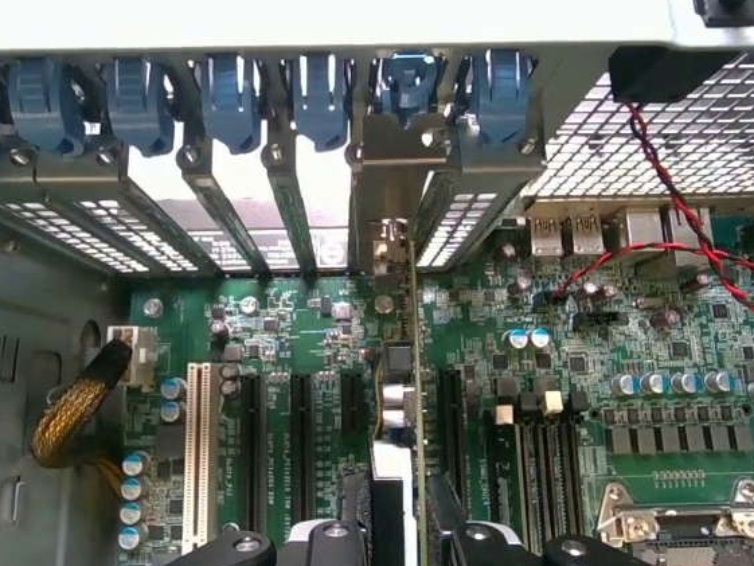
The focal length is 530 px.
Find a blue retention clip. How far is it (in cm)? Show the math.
Location: (140, 112)
Edges: (109, 113), (167, 101)
Size in the image = √((167 - 109)² + (113 - 101)²) = 59 px
Actual size ≈ 1.3 cm
Depth = focal length · actual size / size in the image = 530 · 1.3 / 59 = 11.7 cm
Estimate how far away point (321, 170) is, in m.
0.136
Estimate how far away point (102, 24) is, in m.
0.087
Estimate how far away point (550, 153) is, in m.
0.168
